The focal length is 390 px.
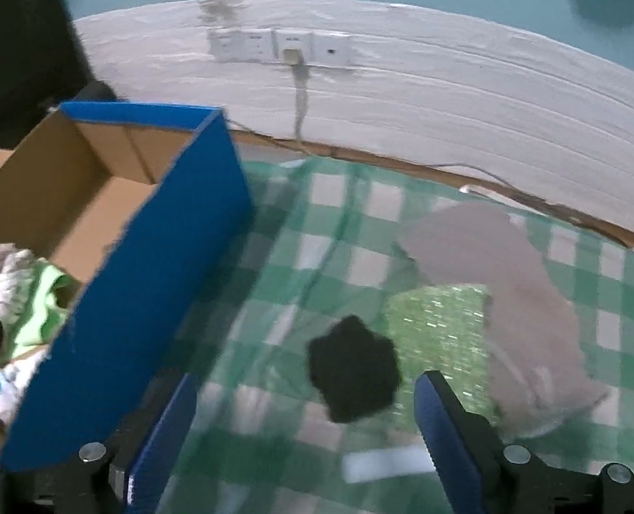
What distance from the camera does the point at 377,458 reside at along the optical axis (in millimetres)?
228

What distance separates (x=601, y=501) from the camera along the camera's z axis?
2.04 inches

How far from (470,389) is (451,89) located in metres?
0.64

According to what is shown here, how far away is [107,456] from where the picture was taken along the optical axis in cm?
6.7

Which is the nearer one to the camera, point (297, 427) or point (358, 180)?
point (297, 427)

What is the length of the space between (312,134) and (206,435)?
2.668 feet

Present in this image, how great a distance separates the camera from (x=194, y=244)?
0.28 meters

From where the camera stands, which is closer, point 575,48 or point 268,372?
point 268,372

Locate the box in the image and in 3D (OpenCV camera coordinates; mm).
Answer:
[146, 299], at (-114, 28, 239)

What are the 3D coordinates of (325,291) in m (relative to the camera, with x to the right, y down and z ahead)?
(0.007, 0.027, 0.300)

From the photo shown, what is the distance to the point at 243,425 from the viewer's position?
0.24m

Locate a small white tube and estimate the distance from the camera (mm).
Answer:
[386,465], 225 mm

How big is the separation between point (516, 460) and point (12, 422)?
217mm

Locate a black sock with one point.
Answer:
(352,368)

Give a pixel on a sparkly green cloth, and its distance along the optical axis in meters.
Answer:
(439, 337), 0.255 meters

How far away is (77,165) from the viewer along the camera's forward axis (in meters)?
0.37

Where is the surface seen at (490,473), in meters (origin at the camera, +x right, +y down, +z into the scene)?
(0.037, 0.045, 0.066)

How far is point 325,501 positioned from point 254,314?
0.472 ft

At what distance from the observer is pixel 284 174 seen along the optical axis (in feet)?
1.21

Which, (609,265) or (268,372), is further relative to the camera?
(609,265)

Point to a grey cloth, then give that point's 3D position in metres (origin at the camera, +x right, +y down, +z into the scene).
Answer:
[495, 275], at (0.134, 0.012, 0.268)

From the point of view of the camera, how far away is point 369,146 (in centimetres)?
89.0
